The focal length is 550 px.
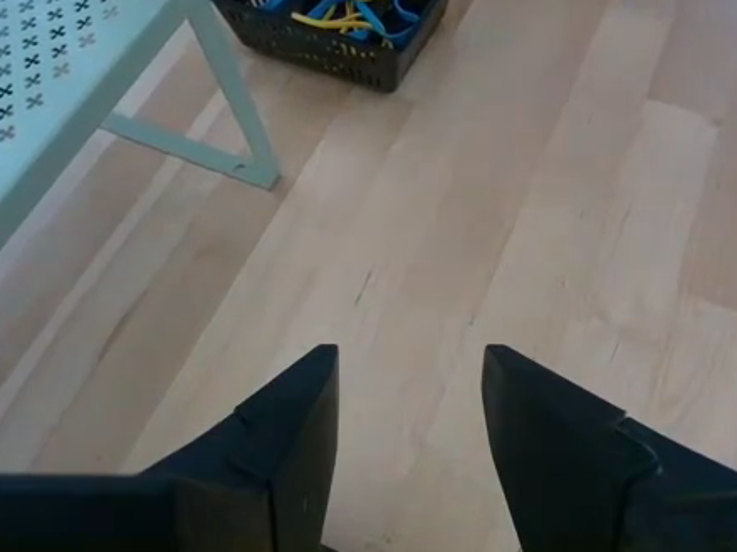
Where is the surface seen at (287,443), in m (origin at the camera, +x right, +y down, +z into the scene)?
(-0.010, 0.020, 0.065)

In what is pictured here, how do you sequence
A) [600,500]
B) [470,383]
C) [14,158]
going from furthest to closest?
[470,383] > [14,158] > [600,500]

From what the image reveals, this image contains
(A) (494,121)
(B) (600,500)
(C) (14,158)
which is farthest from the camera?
(A) (494,121)

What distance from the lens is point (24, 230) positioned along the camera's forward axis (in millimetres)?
360

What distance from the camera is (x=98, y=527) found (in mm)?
36

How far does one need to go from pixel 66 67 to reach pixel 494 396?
0.655ft

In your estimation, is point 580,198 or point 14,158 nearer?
point 14,158

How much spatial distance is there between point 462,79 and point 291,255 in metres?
0.177

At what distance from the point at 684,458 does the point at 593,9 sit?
0.424 metres

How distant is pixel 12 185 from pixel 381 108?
0.827 ft

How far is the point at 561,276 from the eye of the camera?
0.315 metres

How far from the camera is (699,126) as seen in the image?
0.350 meters

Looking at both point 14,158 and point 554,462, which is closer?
point 554,462

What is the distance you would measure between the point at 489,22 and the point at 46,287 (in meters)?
0.361

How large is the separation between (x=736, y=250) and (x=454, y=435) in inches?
7.68

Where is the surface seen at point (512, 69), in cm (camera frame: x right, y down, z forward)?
(10.2, -14.6, 38.3)

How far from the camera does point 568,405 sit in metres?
0.079

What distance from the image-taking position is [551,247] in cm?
32.3

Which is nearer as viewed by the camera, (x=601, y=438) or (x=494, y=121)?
(x=601, y=438)

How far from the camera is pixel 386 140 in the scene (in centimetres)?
36.7

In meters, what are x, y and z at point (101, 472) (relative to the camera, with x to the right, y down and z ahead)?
(-0.144, 0.106, 0.288)

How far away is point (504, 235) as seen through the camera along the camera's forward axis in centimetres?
32.9

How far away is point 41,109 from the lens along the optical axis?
0.194 meters
